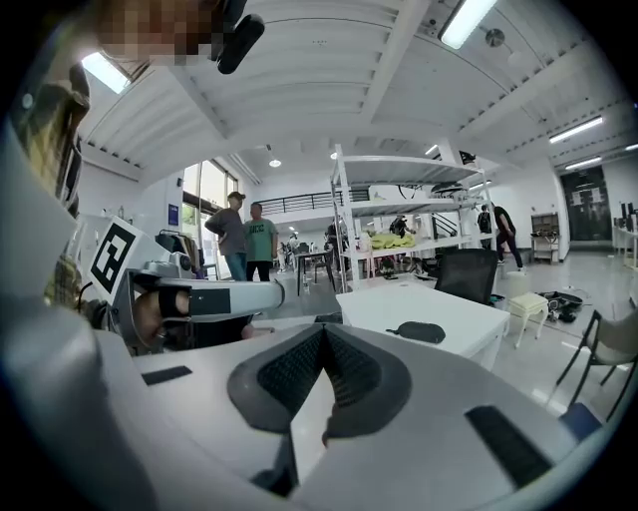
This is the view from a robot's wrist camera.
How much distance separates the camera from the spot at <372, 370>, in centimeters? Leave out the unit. 5.6
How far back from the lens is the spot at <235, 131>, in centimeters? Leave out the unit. 153.0
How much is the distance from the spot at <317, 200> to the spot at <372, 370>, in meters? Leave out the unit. 6.993
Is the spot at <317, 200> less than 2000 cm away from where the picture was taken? yes
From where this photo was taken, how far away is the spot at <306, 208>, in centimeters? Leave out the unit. 689.4
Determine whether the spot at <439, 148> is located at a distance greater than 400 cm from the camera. no
